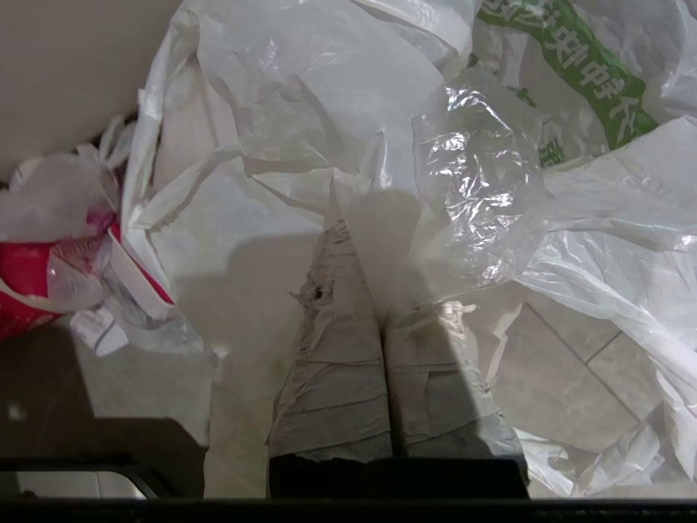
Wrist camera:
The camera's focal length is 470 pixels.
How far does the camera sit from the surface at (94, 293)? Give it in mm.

From where the picture was taken, the surface at (94, 293) is about 672 mm away.

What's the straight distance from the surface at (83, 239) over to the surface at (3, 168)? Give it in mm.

A string stretched from the surface at (83, 239) to the surface at (3, 168) would measure 198 mm.

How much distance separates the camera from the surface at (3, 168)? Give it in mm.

The surface at (3, 168) is at a depth of 732 mm.

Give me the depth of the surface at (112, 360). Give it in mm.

From the viewpoint of this photo, the surface at (112, 360) is 716 mm away.

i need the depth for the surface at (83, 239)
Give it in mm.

The range from the camera to the surface at (83, 239) is 697 mm.

